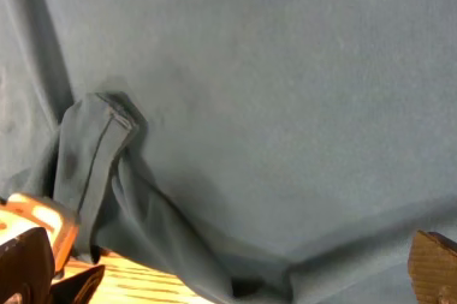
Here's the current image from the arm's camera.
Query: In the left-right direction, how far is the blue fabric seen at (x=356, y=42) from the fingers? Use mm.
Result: 75 mm right.
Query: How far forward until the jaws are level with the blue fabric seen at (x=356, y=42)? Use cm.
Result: It's 17.5 cm.
